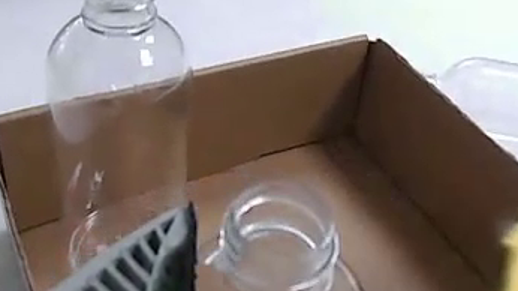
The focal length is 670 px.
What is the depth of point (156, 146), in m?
0.191
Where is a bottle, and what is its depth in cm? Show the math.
Pixel: (119, 75)
Opposite edges: (51, 120), (186, 105)
Apparent span = √((186 − 51)² + (120 − 105)²) = 136 px
True span ≈ 3.8 cm
Distance = focal length × true span ÷ apparent span = 670 × 3.8 ÷ 136 = 18.7 cm
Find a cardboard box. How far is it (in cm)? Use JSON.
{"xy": [339, 116], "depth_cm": 28.9}
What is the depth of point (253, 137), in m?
0.275
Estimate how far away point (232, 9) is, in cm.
38.6
